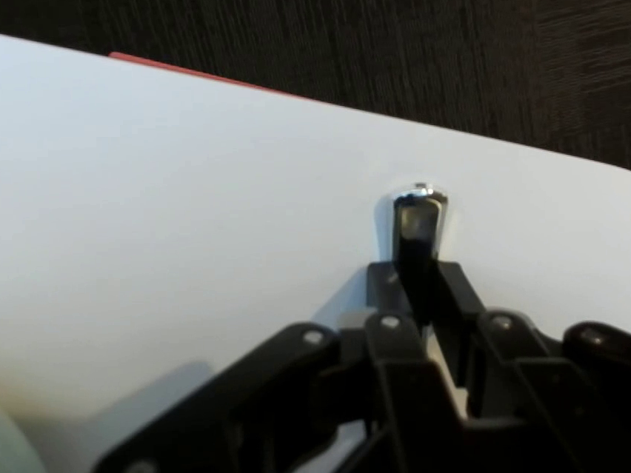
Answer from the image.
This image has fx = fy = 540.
Question: Find the depth of the spot at [563, 127].
Answer: The spot at [563, 127] sits about 85.3cm away.

Question: Find the depth of the spot at [338, 454].
Answer: The spot at [338, 454] sits about 17.3cm away.

Question: Find the depth of the spot at [569, 314].
Answer: The spot at [569, 314] sits about 18.1cm away.

Question: Find the depth of the spot at [362, 245].
Answer: The spot at [362, 245] sits about 16.9cm away.

Question: Find the depth of the spot at [418, 150].
Answer: The spot at [418, 150] sits about 16.7cm away.

Question: Find the depth of the spot at [359, 312].
Answer: The spot at [359, 312] sits about 16.5cm away.

